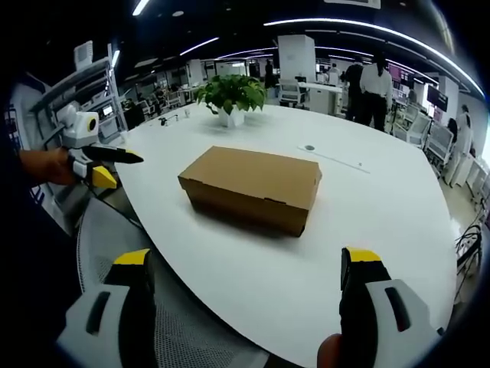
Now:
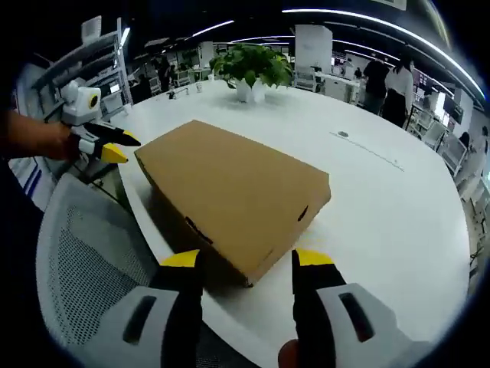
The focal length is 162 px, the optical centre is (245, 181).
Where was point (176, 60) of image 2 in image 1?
[165, 80]
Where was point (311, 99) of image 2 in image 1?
[287, 115]
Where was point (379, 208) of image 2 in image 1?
[331, 207]
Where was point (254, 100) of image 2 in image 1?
[234, 124]
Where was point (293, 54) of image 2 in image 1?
[278, 66]
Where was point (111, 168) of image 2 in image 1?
[110, 190]
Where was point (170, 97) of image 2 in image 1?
[162, 124]
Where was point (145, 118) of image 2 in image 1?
[142, 145]
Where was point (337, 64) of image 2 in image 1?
[321, 71]
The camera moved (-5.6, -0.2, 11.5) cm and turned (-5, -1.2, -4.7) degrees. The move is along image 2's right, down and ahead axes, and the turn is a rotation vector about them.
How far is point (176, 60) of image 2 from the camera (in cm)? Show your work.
In image 1: (165, 80)
Lens distortion: too large to triangulate
Depth by eye ≈ 474.3 cm
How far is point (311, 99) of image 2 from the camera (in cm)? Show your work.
In image 1: (287, 115)
Lens distortion: too large to triangulate
Depth by eye ≈ 79.4 cm
